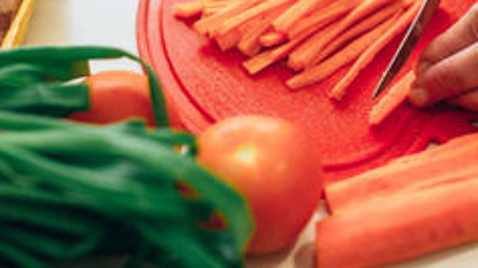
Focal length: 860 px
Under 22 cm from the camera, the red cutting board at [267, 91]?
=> No
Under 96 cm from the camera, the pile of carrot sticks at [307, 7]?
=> Yes
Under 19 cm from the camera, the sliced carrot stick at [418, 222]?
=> No
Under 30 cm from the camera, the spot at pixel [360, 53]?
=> No
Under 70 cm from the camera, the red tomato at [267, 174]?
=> Yes
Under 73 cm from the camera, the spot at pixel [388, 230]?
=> Yes
